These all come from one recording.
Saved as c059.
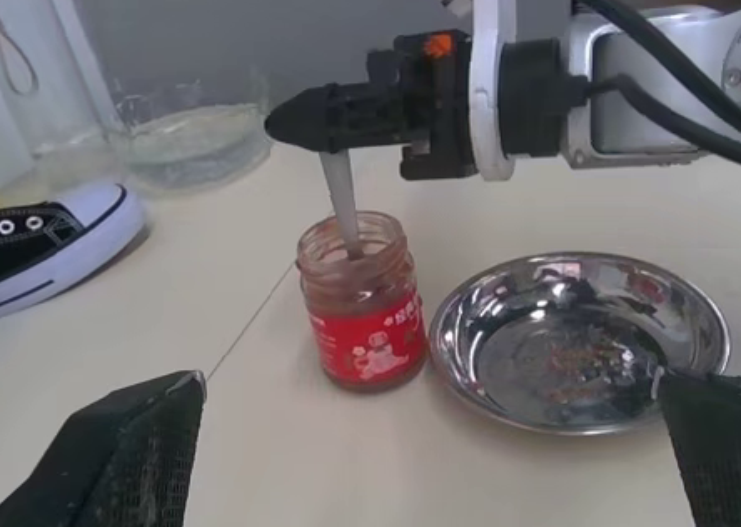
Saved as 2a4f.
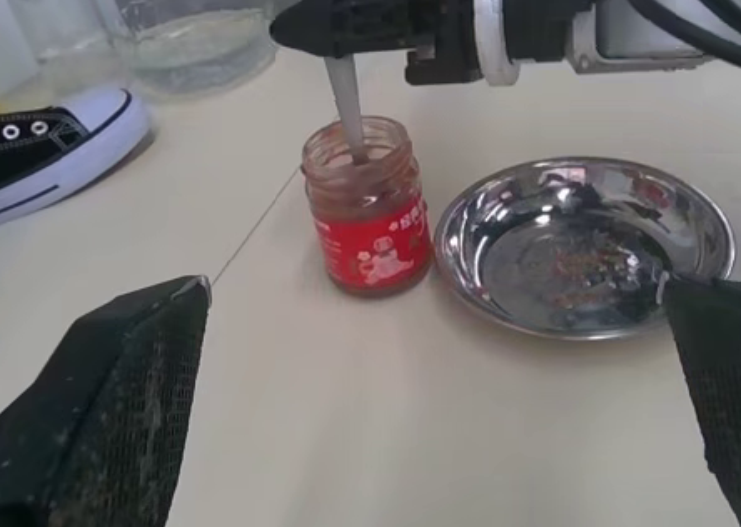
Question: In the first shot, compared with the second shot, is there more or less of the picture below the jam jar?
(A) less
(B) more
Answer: (A) less

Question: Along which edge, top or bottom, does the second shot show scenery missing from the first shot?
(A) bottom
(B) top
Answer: (A) bottom

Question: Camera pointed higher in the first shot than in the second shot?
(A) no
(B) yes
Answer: (B) yes

